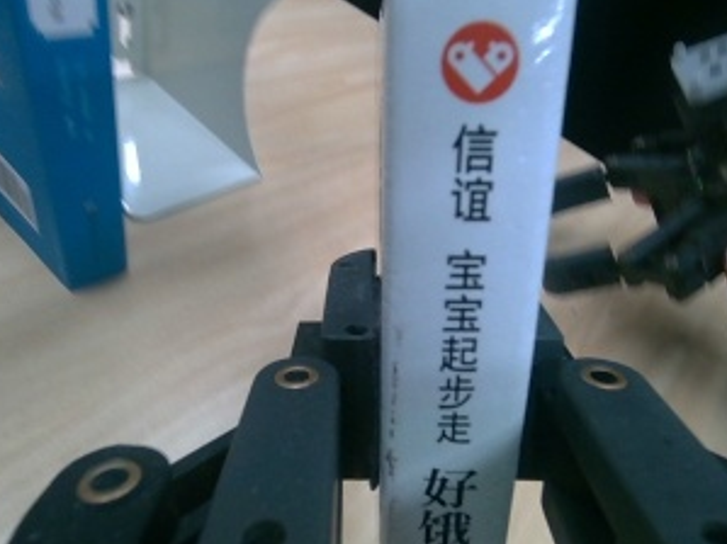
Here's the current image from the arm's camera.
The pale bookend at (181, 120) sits 34.6 centimeters from the camera.
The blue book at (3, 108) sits 19.0 centimeters from the camera.
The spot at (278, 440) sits 6.1 centimeters from the camera.
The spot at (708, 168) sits 26.4 centimeters from the camera.
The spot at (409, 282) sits 6.6 centimeters from the camera.
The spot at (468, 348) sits 6.8 centimeters from the camera.
